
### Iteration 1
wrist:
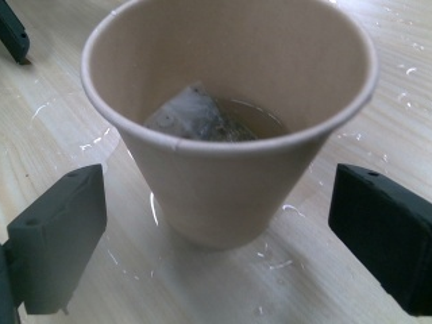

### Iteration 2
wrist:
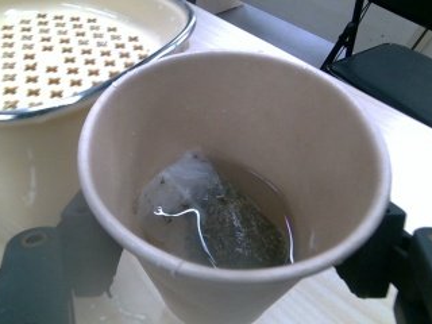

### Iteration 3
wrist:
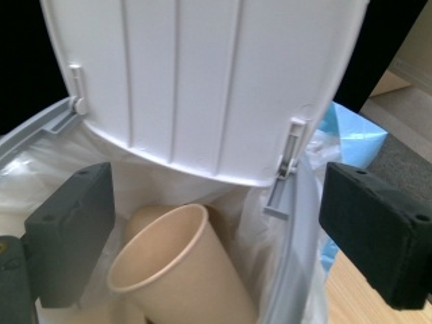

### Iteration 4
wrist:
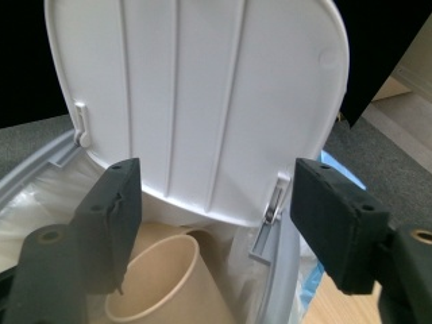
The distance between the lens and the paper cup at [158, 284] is 22.5 centimeters.
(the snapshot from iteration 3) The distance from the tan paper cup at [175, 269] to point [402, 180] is 145.5 centimeters.
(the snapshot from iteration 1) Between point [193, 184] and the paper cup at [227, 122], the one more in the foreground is point [193, 184].
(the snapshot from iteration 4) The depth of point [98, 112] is 19.7 centimeters.
